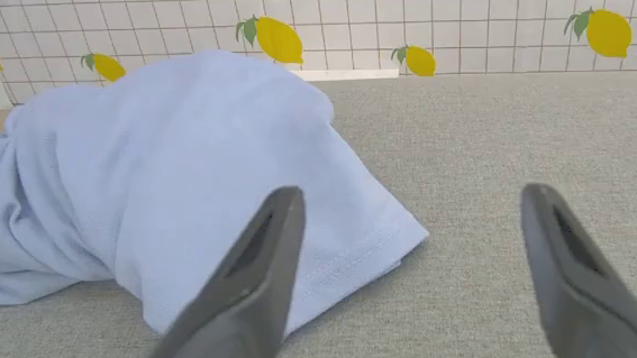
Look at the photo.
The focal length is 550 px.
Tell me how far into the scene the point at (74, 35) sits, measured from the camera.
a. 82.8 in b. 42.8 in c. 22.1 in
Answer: b.
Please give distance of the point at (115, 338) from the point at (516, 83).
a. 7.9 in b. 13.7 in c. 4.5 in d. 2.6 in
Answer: b.
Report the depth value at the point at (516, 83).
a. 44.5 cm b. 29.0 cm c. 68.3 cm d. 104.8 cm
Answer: a.
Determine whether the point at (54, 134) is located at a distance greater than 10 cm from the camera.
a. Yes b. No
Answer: a.
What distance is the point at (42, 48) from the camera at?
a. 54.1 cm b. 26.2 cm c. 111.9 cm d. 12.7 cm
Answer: c.
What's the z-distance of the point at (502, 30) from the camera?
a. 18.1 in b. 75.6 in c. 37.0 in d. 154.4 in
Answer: c.
